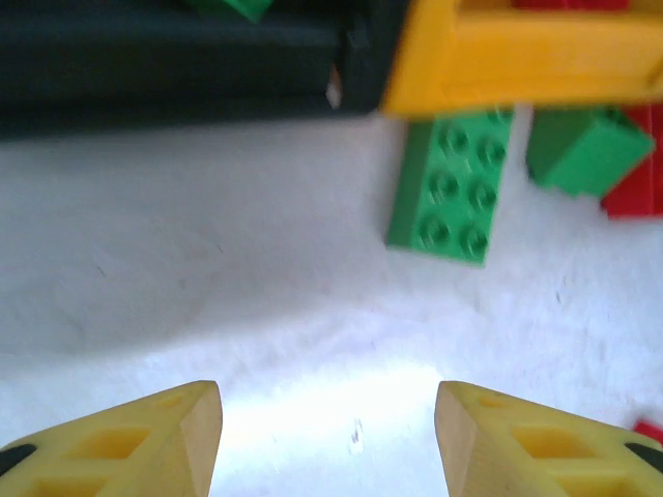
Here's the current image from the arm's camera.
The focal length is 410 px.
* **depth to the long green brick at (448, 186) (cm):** 14
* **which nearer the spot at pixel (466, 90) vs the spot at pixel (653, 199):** spot at pixel (466, 90)
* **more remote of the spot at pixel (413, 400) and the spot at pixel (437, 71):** spot at pixel (413, 400)
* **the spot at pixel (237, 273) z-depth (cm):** 14
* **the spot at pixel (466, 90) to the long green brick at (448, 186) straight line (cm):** 3
